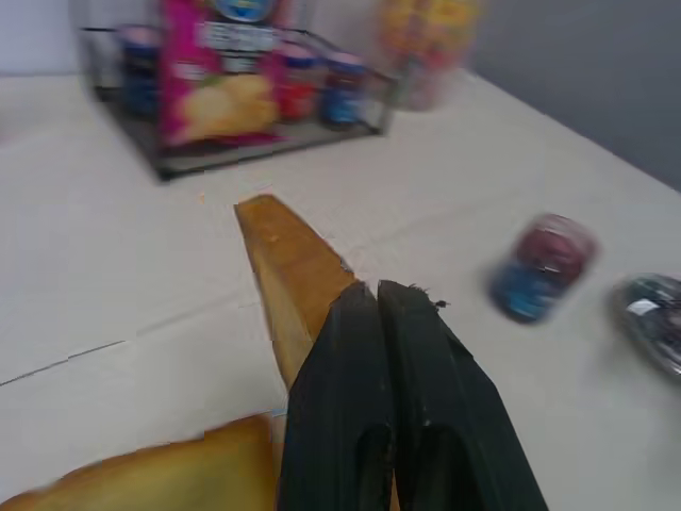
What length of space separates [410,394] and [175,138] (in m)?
0.429

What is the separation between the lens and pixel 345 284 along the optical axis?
0.110 meters

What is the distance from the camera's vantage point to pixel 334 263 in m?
0.118

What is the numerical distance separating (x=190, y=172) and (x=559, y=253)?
347mm

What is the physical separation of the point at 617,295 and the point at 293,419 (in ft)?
1.500

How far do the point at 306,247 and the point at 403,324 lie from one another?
5.9cm

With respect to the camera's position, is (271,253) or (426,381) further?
(271,253)

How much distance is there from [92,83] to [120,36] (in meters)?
0.066

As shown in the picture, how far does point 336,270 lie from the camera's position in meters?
0.115

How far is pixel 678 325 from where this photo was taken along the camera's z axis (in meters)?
0.390

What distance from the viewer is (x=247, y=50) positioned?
422 millimetres

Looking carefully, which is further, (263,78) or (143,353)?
(263,78)

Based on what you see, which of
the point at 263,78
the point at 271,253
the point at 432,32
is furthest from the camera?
the point at 432,32

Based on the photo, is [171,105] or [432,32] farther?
[432,32]

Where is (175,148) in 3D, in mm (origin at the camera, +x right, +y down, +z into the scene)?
(-173, -114, 435)

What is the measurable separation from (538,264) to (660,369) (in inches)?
6.26

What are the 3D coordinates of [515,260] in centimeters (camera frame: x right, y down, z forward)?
(14.0, 0.2, 33.6)

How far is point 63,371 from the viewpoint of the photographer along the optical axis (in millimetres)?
254

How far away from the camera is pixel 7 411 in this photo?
230 mm

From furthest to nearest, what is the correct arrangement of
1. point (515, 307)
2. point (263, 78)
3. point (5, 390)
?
point (263, 78)
point (515, 307)
point (5, 390)

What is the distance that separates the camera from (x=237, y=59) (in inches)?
16.63

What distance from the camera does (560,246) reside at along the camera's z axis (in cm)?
32.5

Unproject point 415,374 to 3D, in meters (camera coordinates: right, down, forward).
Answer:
(0.012, 0.018, 0.065)
